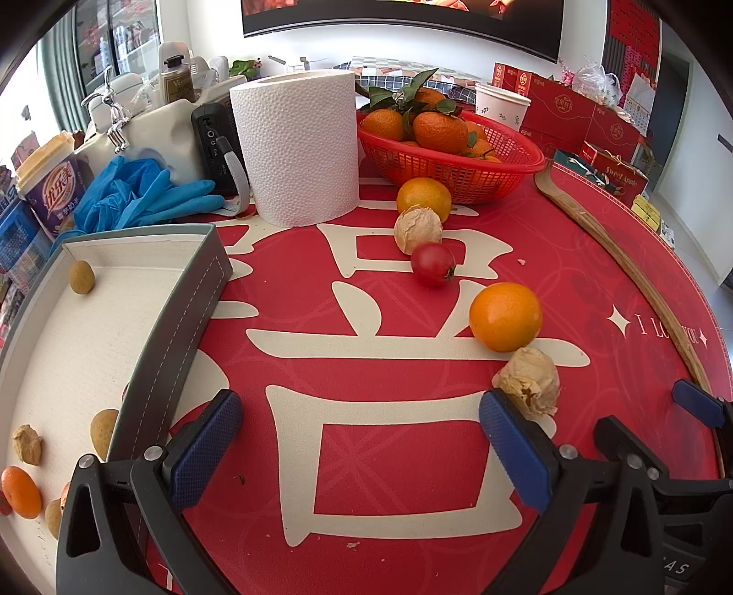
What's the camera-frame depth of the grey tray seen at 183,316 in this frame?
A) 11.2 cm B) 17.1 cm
A) 11.2 cm
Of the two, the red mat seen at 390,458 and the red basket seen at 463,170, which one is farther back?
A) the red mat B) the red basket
B) the red basket
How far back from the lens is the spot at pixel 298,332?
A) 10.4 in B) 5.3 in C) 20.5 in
B) 5.3 in
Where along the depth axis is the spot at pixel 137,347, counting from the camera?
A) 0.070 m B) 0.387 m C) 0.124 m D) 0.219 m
C) 0.124 m
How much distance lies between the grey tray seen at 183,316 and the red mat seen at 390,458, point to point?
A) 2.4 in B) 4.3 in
B) 4.3 in
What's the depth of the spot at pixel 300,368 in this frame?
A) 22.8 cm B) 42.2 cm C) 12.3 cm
C) 12.3 cm
